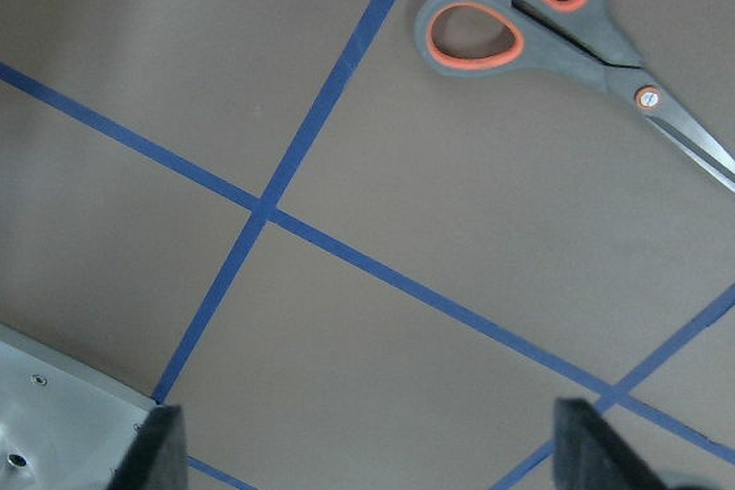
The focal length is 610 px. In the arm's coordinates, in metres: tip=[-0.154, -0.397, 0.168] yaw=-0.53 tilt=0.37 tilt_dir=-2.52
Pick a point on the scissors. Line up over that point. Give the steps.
Scissors: pixel (565, 35)
Spot straight below the gripper: (396, 164)
Error right in the picture ≈ 0.073 m
Error up in the picture ≈ 0.069 m
Picture right, in the arm's axes = (cos(yaw), sin(yaw)) = (cos(-0.53), sin(-0.53)) = (0.863, -0.506)
Picture up, in the arm's axes = (-sin(yaw), cos(yaw)) = (0.506, 0.863)
Move = error right × picture right + error up × picture up = 0.073 × (0.863, -0.506) + 0.069 × (0.506, 0.863) = (0.098, 0.023) m
Target = tip + move = (-0.154, -0.397) + (0.098, 0.023) = (-0.056, -0.374) m
Length of the move = √(0.098² + 0.023²) = 0.101 m
Lined up to begin with (within 0.02 m)? 0.101 ≥ 0.02, so no
